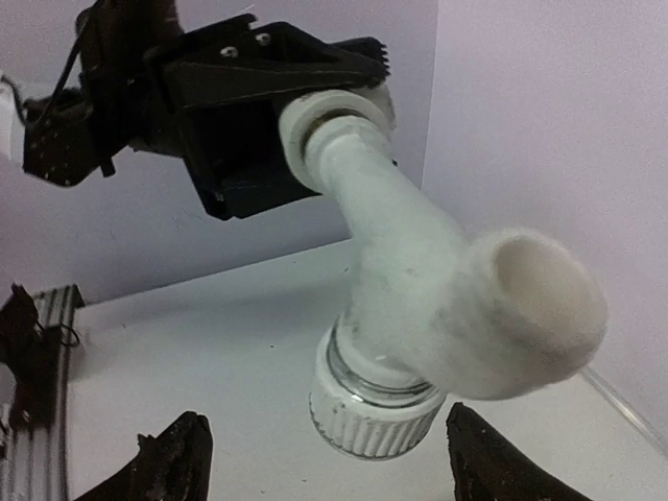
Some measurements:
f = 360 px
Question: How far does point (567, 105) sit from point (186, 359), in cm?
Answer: 66.9 centimetres

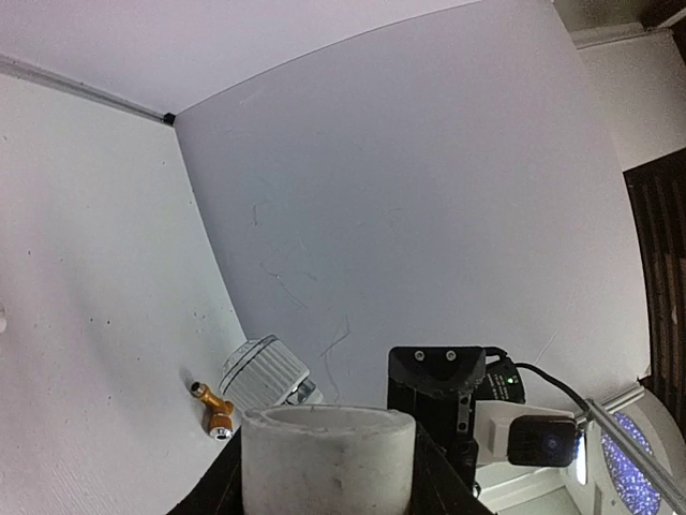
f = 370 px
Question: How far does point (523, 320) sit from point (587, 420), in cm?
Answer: 35.8 centimetres

